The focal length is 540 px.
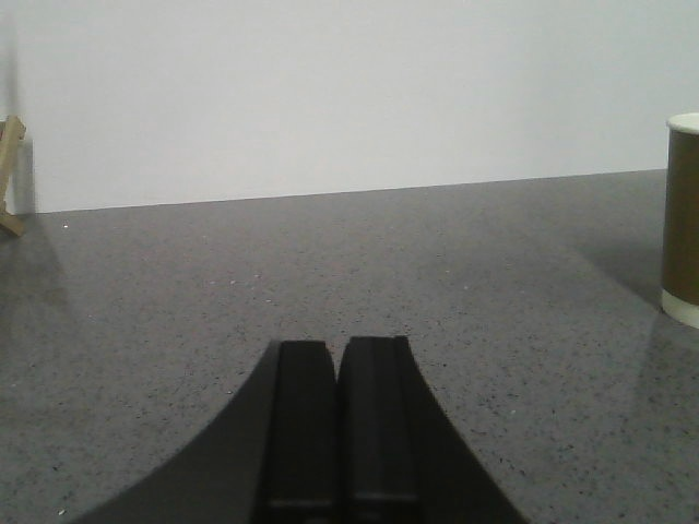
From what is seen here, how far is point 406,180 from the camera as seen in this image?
72.9cm

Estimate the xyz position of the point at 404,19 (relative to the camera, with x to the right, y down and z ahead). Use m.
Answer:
(0.082, -0.269, 0.660)

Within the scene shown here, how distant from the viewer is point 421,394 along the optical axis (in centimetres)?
9.6

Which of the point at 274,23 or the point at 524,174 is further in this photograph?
the point at 524,174

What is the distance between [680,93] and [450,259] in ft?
1.521

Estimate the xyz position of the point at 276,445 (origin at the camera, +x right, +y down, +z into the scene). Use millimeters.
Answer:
(-9, 31, 81)

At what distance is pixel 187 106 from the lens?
0.674 metres

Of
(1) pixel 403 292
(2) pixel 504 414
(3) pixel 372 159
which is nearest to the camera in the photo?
(2) pixel 504 414

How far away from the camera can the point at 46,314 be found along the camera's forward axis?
430 millimetres

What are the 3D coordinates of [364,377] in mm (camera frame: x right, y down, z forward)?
(5, 26, 101)

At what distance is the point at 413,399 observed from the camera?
9.5 centimetres

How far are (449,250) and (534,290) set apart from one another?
0.104 meters

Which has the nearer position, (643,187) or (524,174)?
(643,187)

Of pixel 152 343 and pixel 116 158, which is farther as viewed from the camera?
pixel 116 158

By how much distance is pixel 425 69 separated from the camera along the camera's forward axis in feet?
2.236

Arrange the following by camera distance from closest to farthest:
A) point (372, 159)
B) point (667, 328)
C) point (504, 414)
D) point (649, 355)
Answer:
point (504, 414) → point (649, 355) → point (667, 328) → point (372, 159)

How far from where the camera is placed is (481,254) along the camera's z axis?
501 mm

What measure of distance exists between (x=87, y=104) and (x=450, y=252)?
0.474 metres

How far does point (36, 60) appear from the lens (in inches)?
25.29

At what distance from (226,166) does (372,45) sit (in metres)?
0.240

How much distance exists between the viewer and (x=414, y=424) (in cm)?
8.9

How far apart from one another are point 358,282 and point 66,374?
227 millimetres

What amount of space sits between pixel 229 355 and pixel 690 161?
12.54 inches
